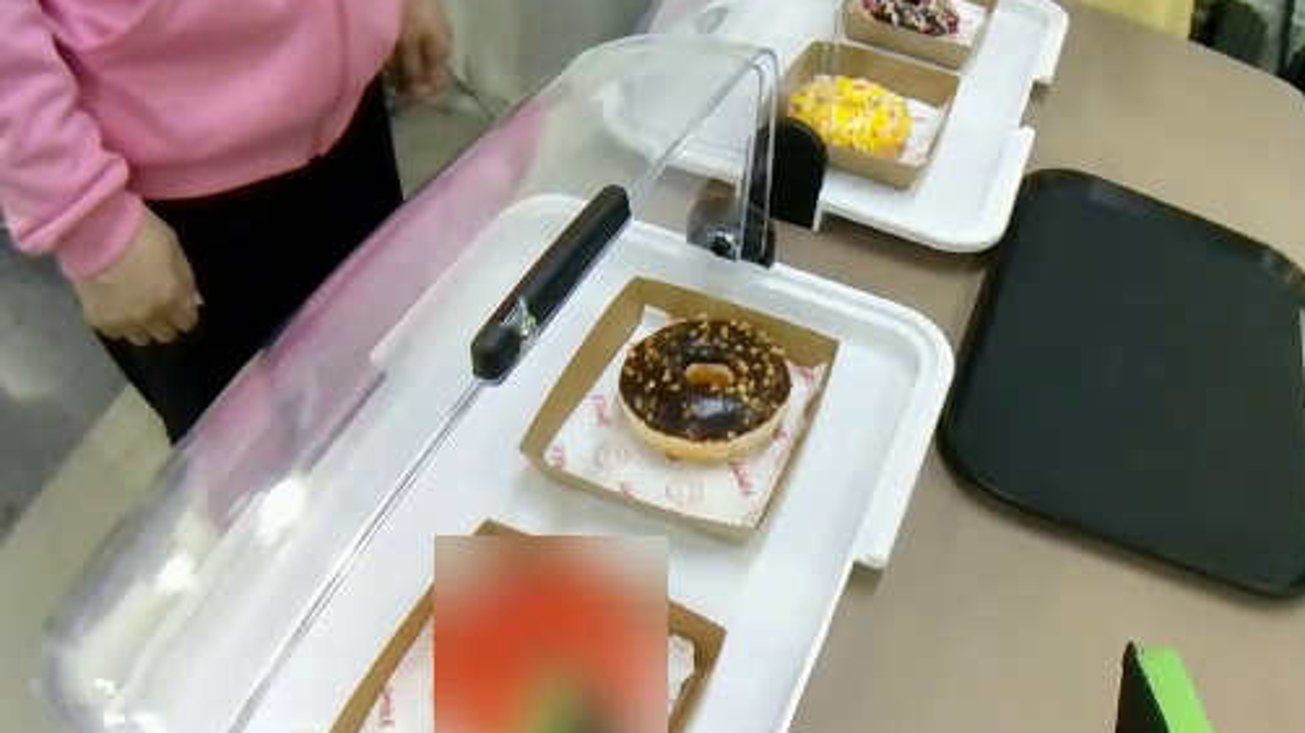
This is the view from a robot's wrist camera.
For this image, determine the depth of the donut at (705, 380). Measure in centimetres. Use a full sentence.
From the lens, the donut at (705, 380) is about 51 centimetres away.
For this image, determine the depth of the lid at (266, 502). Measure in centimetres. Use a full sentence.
From the lens, the lid at (266, 502) is about 26 centimetres away.
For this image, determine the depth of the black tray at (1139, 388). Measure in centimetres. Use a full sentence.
From the lens, the black tray at (1139, 388) is about 59 centimetres away.
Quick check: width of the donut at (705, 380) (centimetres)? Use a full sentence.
The true width of the donut at (705, 380) is 9 centimetres.
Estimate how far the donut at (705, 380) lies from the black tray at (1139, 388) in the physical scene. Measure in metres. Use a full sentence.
Between the black tray at (1139, 388) and the donut at (705, 380), the distance is 0.29 metres.
